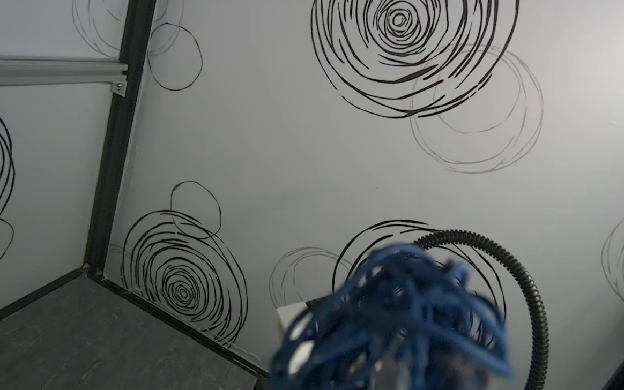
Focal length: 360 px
The picture puts the dark blue ball at column 387, row 354 at a depth of 0.07 m.
The segment joining the surface at column 61, row 97 and the dark blue ball at column 387, row 354 has a length of 0.74 m.
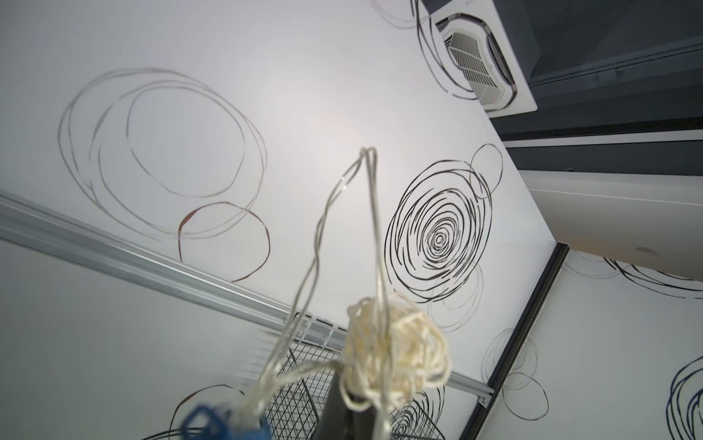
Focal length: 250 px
The picture puts the surface at column 185, row 36 at a depth of 0.28 m.
The segment joining the surface at column 185, row 36 and the surface at column 69, row 272 has a length of 0.29 m.
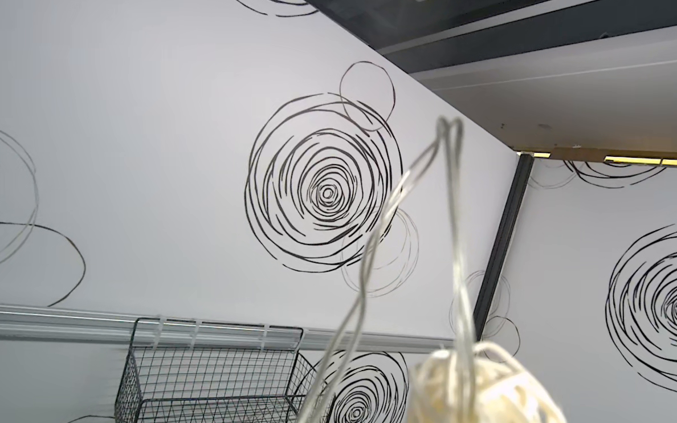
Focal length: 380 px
The picture puts the surface at column 325, row 306 at a depth of 0.78 m.
The segment joining the surface at column 325, row 306 and the surface at column 101, row 203 has a length of 0.39 m.
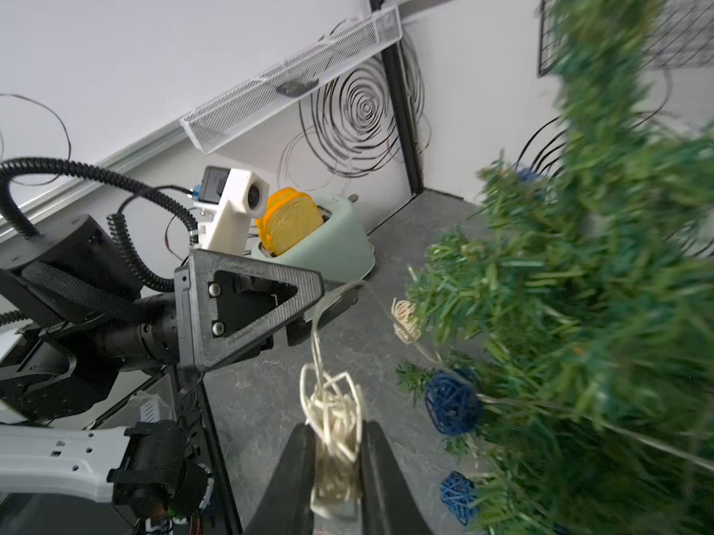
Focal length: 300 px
The picture puts the surface at column 572, row 431 at a depth of 0.15 m.
The segment joining the surface at column 572, row 431 and the surface at column 238, row 83 has a length of 0.65 m.
